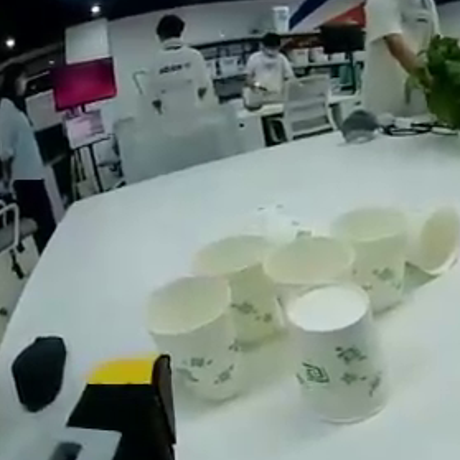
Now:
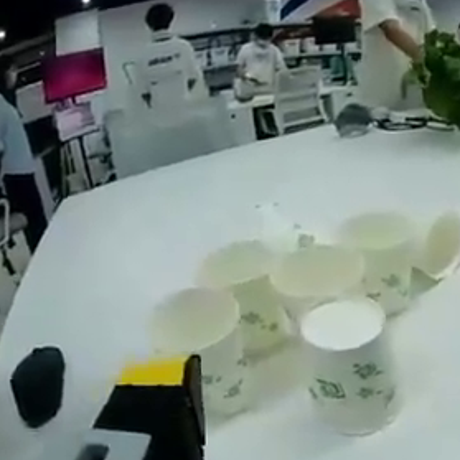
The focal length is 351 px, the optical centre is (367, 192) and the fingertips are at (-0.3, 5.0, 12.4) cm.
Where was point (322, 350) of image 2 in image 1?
[307, 334]
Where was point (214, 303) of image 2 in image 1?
[207, 289]
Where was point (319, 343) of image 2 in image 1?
[304, 326]
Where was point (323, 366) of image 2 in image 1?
[310, 352]
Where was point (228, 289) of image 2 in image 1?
[222, 276]
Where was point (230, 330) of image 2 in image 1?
[220, 313]
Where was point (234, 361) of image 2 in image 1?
[226, 347]
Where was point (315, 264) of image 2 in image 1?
[307, 254]
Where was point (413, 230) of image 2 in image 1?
[406, 224]
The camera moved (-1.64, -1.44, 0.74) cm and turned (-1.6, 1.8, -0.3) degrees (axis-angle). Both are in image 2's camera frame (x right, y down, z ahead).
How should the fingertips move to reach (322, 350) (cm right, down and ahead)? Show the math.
Same point in image 1: (307, 334)
Lens distortion: too large to triangulate
Estimated depth ≈ 18.4 cm
Right of the camera ≈ -2.6 cm
Down from the camera ≈ 9.0 cm
Offset = (right, down, depth) - fingertips = (-2.6, 9.0, 18.4) - (-0.3, 5.0, 12.4) = (-2.3, 4.0, 6.0) cm
Between the fingers? no
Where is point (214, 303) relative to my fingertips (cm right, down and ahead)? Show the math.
Same point in image 1: (207, 289)
Lens distortion: significant, but it mostly cancels in the depth
Without the rotation = (207, 289) rotated by (1.6, -1.8, 0.3) degrees = (194, 279)
Disparity in y = 279 - 303 = -24 px
Pixels from centre = 279 - 192 = 87 px
Depth = (focal length × move down - pixels from centre × move ahead) / disparity = (351 × (-1.44) - 87 × 0.74) / (-24) = (-505.44 - 64.38) / (-24) = -569.82 / (-24) = 23.7 cm
Right of the camera ≈ -11.6 cm
Down from the camera ≈ 8.4 cm
Offset = (right, down, depth) - fingertips = (-11.6, 8.4, 23.7) - (-0.3, 5.0, 12.4) = (-11.3, 3.4, 11.3) cm
Between the fingers? no
